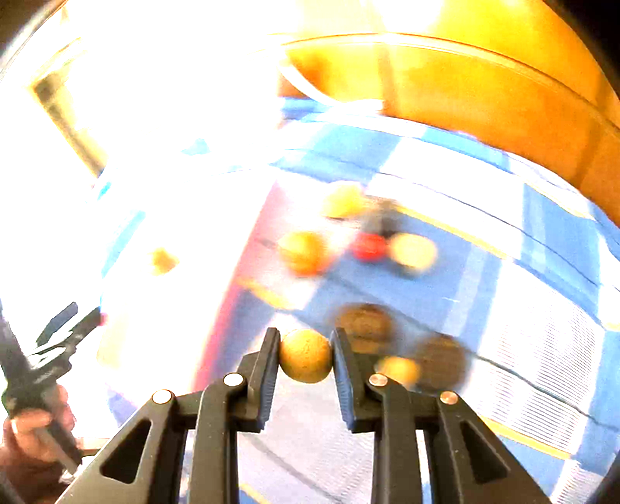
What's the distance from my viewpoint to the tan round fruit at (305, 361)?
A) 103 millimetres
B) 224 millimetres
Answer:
A
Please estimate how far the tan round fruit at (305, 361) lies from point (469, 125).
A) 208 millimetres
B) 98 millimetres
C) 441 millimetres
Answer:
C
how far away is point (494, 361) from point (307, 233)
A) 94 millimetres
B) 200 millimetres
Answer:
B
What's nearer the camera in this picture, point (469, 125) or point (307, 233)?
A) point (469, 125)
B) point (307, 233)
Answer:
B
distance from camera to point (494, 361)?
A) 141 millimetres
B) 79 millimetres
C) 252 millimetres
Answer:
A
